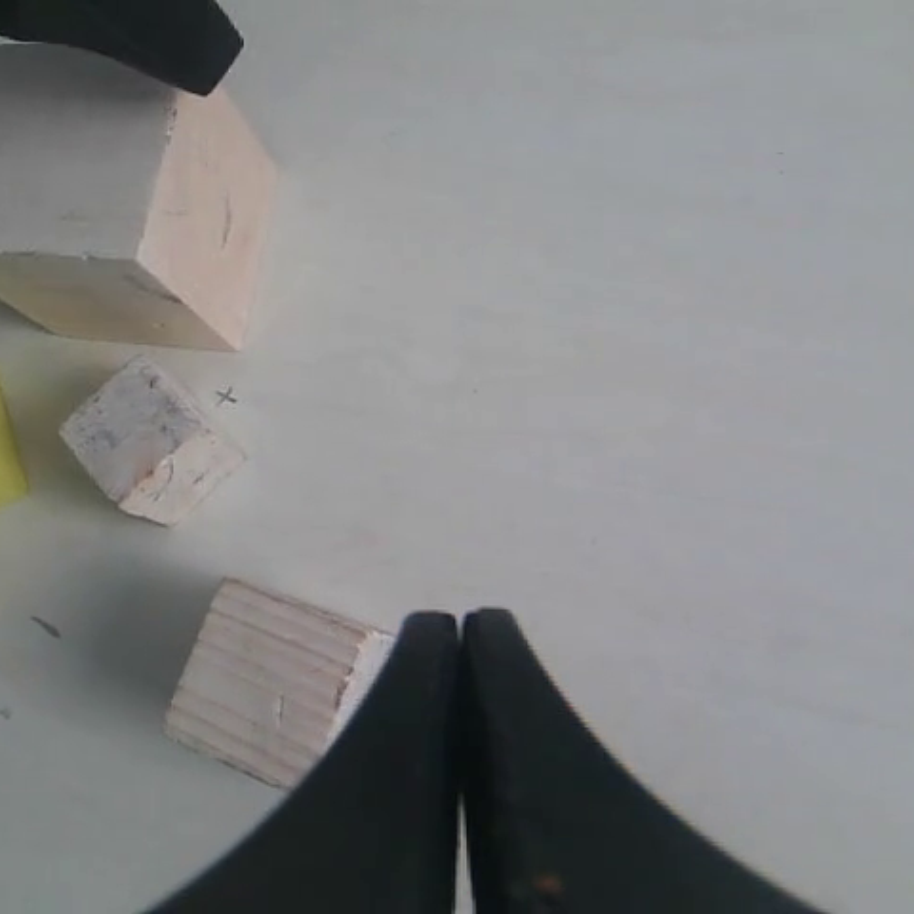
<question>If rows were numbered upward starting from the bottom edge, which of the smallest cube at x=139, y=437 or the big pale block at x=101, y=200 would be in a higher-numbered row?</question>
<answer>The big pale block</answer>
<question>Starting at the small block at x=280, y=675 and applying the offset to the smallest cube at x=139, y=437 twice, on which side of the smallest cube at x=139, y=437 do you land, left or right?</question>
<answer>Left</answer>
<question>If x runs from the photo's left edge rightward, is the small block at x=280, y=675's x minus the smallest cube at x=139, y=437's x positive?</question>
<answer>Yes</answer>
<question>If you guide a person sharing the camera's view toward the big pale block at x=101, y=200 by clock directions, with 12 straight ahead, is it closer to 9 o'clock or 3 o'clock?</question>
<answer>9 o'clock</answer>
